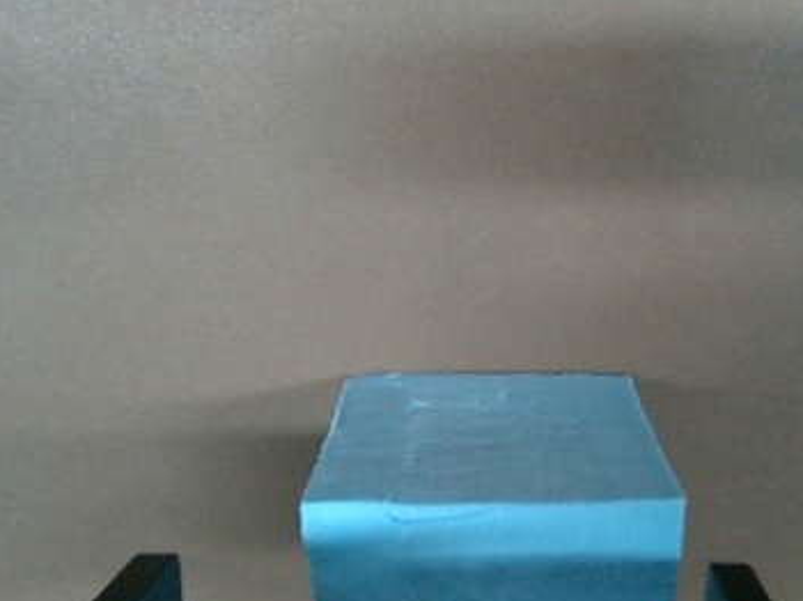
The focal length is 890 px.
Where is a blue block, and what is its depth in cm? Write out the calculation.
Position in the image: (489, 519)
Edges: (315, 594), (675, 594)
Apparent size = 675 - 315 = 360 px
Real size ≈ 5.4 cm
Distance from the camera = focal length * real size / apparent size = 890 * 5.4 / 360 = 13.3 cm
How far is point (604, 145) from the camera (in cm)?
17.7
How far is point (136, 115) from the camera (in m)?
0.172
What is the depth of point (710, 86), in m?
0.175
